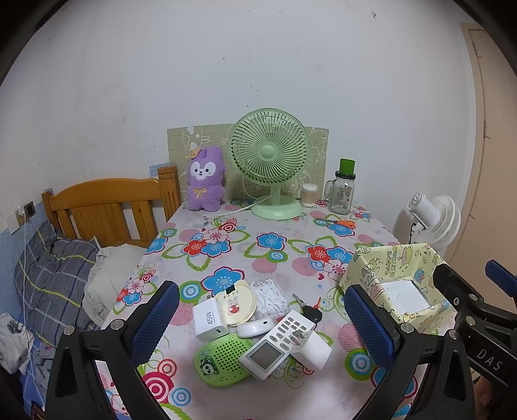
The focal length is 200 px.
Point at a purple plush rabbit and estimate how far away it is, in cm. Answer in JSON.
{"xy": [205, 191], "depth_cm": 63.2}
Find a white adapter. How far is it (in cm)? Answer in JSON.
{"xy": [210, 325], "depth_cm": 25.1}
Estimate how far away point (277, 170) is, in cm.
51.1
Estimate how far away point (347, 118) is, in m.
0.625
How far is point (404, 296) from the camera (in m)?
0.307
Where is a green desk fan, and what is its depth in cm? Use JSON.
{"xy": [270, 146], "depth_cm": 47.0}
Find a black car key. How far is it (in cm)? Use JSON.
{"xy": [313, 314], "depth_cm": 30.2}
